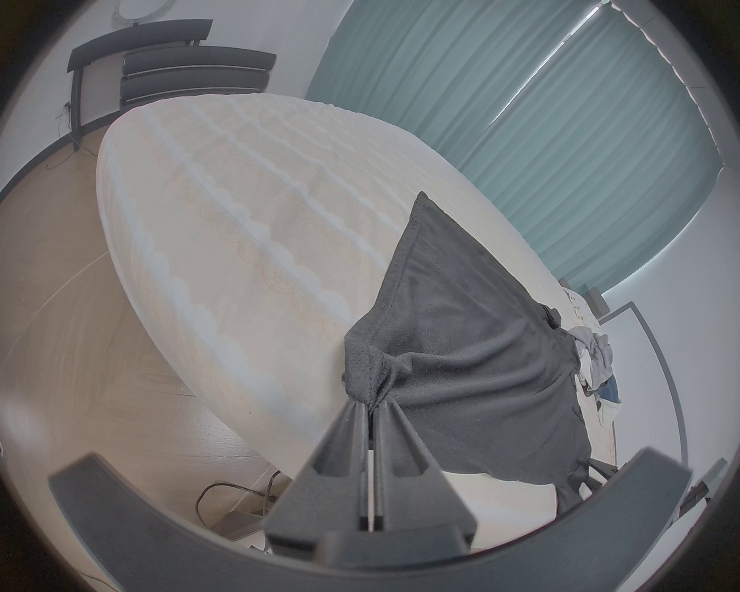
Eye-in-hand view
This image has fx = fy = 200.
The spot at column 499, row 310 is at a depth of 262 millimeters.
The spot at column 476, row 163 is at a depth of 1212 millimeters.
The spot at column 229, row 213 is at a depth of 140 millimeters.
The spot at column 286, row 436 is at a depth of 99 millimeters.
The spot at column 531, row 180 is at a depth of 1069 millimeters.
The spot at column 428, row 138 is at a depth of 1272 millimeters.
